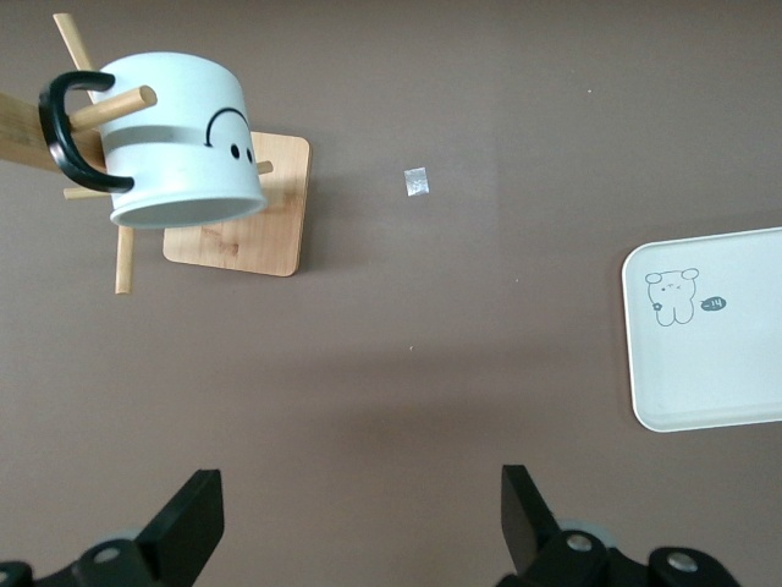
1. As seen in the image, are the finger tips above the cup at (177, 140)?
No.
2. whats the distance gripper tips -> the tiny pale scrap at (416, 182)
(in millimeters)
approx 424 millimeters
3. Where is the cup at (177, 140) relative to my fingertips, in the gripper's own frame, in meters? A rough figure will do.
Shift 0.11 meters left, 0.14 meters up and 0.10 meters forward.
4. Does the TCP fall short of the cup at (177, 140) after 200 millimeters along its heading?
No.
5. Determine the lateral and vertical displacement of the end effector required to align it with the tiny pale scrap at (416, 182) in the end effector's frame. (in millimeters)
You'd move 34 millimeters right and 161 millimeters up.
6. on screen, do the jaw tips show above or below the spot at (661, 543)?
In the picture, the jaw tips are above the spot at (661, 543).
